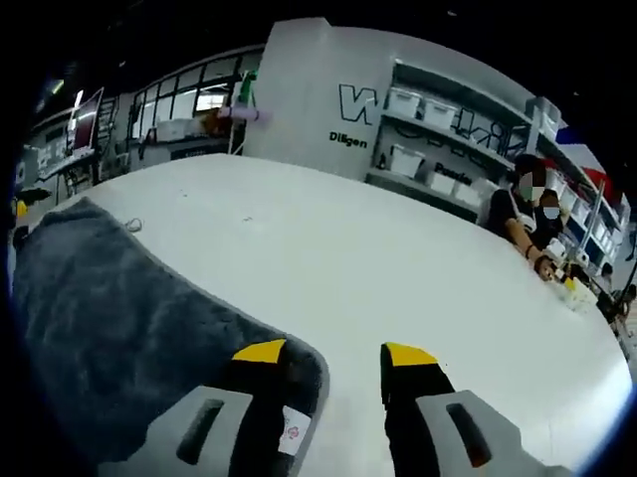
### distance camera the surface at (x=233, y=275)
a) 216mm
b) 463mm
a

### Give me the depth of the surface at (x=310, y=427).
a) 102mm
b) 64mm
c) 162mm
a

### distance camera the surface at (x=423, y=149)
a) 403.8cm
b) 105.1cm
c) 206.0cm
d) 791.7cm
c

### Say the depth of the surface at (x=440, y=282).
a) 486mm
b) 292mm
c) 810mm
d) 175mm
b

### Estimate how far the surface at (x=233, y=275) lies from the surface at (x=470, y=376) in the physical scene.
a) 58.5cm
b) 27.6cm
b

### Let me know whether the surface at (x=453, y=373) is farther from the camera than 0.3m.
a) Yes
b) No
b

